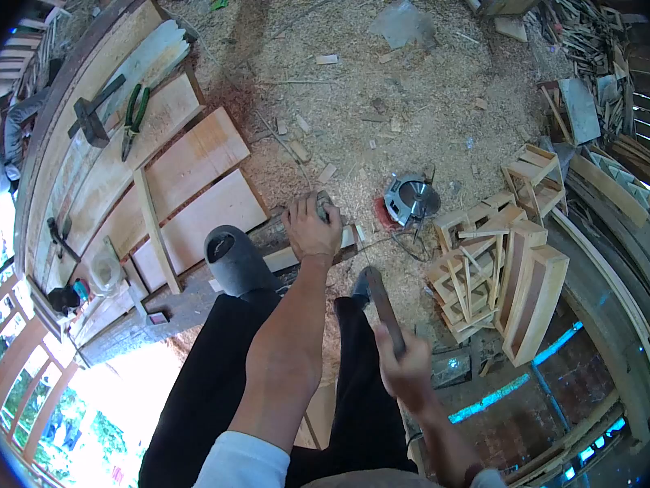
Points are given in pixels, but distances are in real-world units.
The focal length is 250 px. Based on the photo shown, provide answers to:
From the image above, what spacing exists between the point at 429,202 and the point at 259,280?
25.92 inches

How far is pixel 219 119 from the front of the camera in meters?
0.407

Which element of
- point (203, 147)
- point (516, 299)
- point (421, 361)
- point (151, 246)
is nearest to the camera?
point (421, 361)

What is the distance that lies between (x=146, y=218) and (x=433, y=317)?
1.327m

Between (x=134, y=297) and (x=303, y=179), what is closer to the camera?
(x=134, y=297)

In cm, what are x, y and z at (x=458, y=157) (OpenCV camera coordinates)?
(57.6, -37.5, 93.0)

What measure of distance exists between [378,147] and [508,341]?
1022 millimetres

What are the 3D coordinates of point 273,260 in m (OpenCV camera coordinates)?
(-0.102, 0.032, 0.494)

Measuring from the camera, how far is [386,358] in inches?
10.62

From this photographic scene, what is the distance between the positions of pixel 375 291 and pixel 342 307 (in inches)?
22.72

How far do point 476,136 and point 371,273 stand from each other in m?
0.948

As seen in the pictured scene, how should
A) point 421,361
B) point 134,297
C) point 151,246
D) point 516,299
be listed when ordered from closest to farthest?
point 421,361 < point 151,246 < point 134,297 < point 516,299

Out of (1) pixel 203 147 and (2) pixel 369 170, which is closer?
(1) pixel 203 147

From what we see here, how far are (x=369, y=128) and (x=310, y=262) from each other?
2.377ft

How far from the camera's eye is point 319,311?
313 mm

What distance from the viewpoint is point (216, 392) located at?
0.850ft

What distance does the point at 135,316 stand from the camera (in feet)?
2.115

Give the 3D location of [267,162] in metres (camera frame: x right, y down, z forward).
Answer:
(-0.219, -0.311, 0.905)

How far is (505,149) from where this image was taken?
34.48 inches

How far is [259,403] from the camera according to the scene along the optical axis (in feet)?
0.561

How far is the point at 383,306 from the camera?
31.5cm

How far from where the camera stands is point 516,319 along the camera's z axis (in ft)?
2.570

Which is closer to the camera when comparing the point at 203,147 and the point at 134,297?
the point at 203,147
